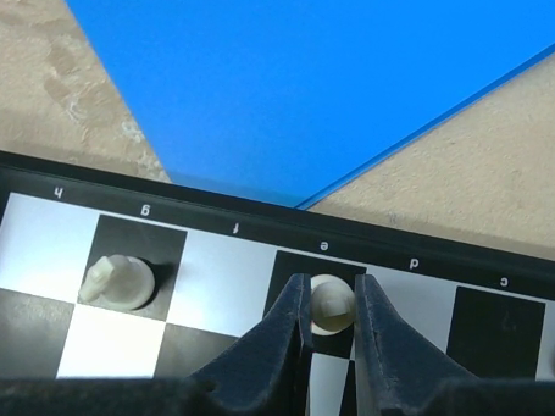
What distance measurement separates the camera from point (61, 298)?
7.38 inches

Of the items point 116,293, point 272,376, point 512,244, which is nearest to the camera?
point 272,376

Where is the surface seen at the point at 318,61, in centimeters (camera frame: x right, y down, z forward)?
(1.7, -5.7, 20.8)

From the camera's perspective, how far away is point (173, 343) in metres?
0.181

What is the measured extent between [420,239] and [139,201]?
99mm

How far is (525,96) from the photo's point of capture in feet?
0.668

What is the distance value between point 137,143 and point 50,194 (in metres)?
0.037

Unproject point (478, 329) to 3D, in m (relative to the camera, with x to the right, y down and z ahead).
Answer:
(0.068, 0.041, 0.172)

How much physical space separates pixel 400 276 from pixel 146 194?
9.3cm

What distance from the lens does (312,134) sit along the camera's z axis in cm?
20.3

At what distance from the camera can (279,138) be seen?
20.5cm

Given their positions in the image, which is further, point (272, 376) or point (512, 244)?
point (512, 244)

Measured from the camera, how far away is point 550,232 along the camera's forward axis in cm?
19.2

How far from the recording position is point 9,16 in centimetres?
22.9

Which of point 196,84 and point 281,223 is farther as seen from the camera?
point 196,84

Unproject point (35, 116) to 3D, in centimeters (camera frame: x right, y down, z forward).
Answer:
(-9.3, -3.5, 21.9)

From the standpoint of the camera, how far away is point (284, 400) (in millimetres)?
71

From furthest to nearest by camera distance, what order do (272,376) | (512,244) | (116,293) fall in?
1. (512,244)
2. (116,293)
3. (272,376)

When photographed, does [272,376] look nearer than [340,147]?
Yes

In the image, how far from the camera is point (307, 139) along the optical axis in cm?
20.3

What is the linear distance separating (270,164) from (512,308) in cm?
10.2

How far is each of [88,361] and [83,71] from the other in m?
0.113

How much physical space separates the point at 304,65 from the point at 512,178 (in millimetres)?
92
